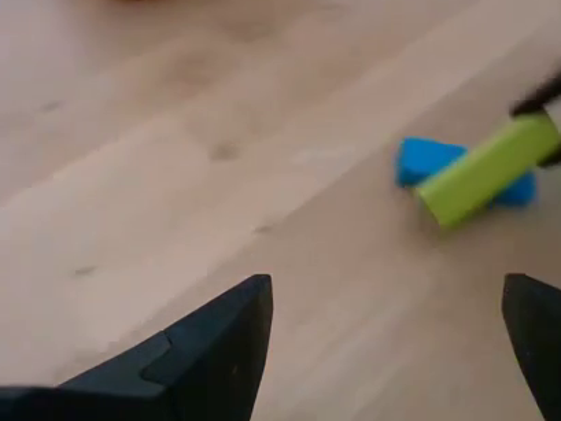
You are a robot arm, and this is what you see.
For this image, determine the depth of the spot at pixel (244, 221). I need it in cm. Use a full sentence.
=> The z-distance from the camera to the spot at pixel (244, 221) is 23.4 cm.
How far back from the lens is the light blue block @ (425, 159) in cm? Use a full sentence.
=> The image puts the light blue block @ (425, 159) at a depth of 23.7 cm.
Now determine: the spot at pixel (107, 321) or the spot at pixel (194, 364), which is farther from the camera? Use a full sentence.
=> Checking the spot at pixel (107, 321) against the spot at pixel (194, 364), the farther from the camera turns out to be the spot at pixel (107, 321).
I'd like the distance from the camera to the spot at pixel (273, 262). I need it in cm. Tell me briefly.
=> The spot at pixel (273, 262) sits 22.4 cm from the camera.
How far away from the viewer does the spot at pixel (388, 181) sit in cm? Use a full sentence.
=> Along the camera's viewing axis, the spot at pixel (388, 181) is 24.7 cm out.
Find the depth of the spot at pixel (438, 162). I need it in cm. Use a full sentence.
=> Looking through the camera, the spot at pixel (438, 162) is about 23.6 cm away.
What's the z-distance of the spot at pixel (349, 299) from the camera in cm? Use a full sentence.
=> Seen from the camera, the spot at pixel (349, 299) lies at a depth of 21.6 cm.
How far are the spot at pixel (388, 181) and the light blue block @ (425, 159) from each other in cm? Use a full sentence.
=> Taking depth into account, the spot at pixel (388, 181) and the light blue block @ (425, 159) are 2.4 cm apart.
